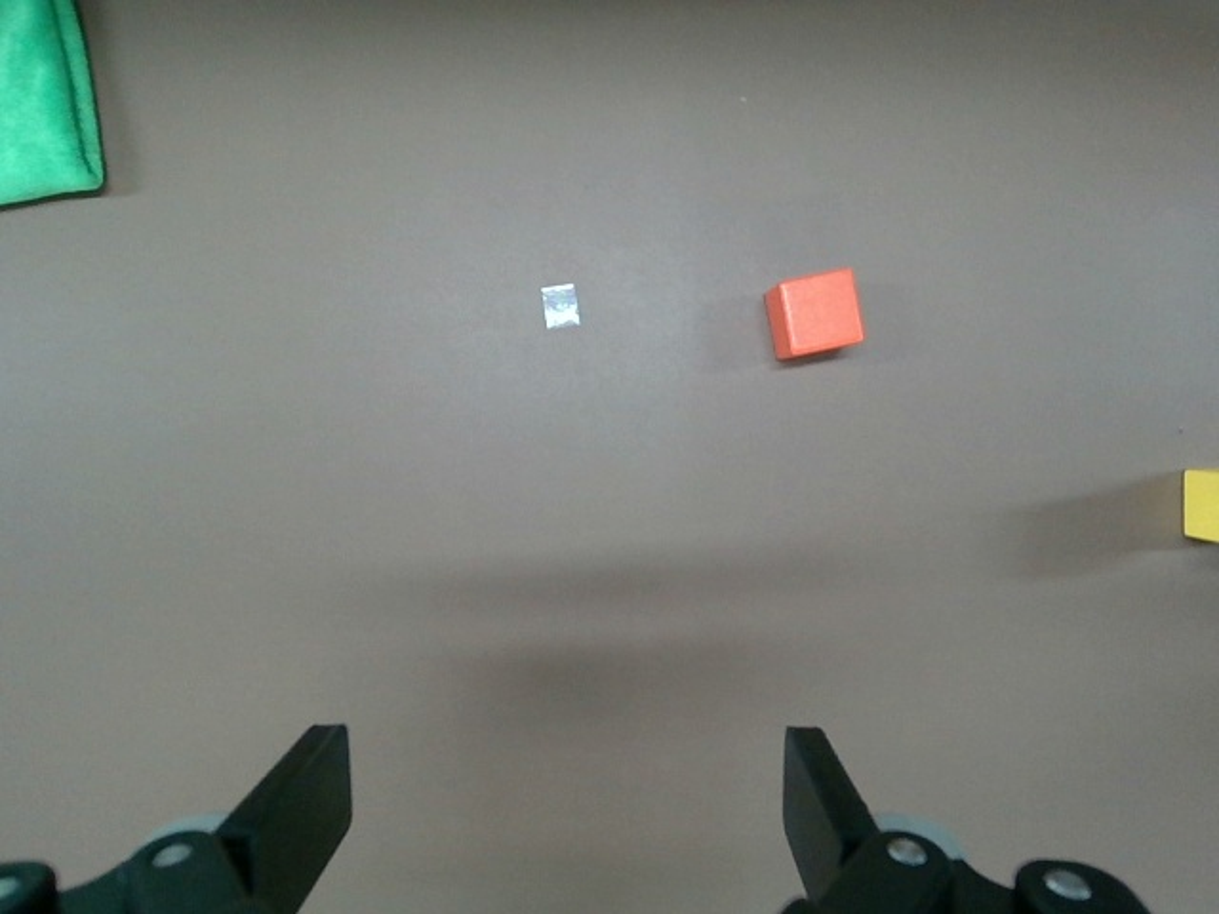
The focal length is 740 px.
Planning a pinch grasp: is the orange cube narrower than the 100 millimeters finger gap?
yep

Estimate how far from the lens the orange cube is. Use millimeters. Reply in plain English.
It's 486 millimeters away.

